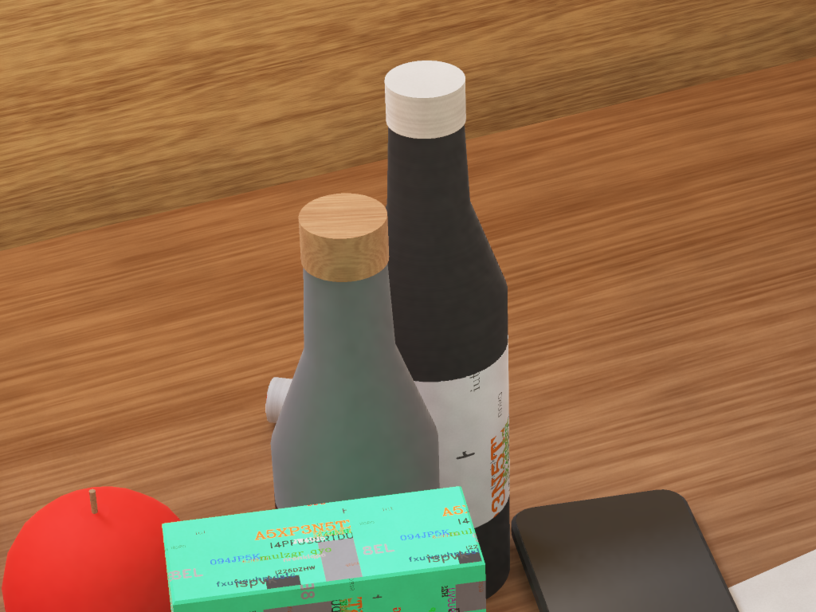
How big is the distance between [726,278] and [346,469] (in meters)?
0.416

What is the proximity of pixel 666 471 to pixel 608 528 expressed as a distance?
61 mm

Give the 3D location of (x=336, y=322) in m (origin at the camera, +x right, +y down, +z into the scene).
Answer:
(-0.024, 0.006, 0.826)

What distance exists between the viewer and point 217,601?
717 millimetres

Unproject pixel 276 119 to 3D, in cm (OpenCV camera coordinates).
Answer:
(-7.2, -10.2, 132.6)

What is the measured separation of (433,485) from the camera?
0.868m

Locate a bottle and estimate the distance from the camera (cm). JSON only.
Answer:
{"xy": [350, 371], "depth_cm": 83.5}

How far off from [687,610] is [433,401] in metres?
0.140

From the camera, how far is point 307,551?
0.734 m

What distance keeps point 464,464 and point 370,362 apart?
0.142 meters

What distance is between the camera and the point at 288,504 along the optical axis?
863mm

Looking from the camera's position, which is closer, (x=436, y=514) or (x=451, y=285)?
(x=436, y=514)

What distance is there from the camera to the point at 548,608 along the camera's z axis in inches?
38.93

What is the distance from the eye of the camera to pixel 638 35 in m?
1.397

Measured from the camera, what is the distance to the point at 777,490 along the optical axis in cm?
106.6

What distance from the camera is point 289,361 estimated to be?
1.162m

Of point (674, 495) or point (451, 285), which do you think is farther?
point (674, 495)

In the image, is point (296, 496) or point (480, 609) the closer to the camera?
point (480, 609)
